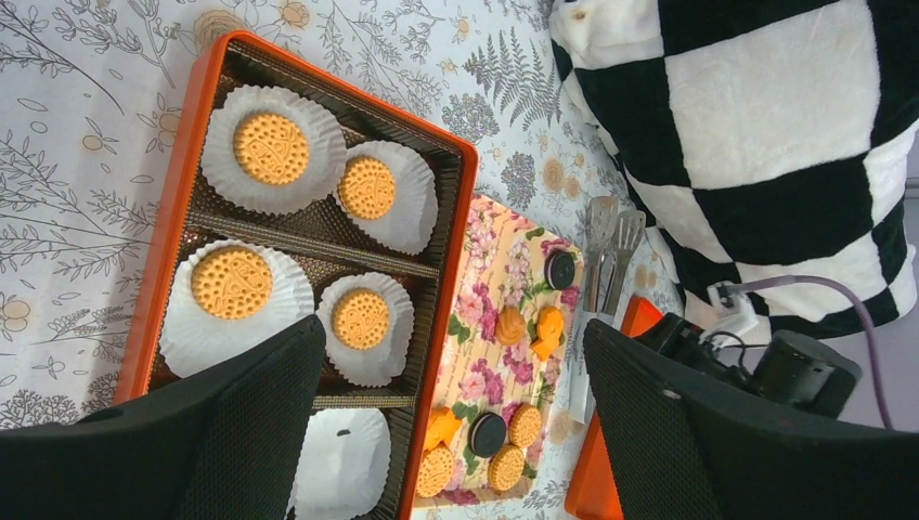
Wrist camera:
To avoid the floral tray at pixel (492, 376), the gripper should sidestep left.
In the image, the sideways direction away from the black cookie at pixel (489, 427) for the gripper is left.
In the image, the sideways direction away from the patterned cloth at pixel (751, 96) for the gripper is left.
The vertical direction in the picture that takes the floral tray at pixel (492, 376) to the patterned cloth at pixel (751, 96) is up.
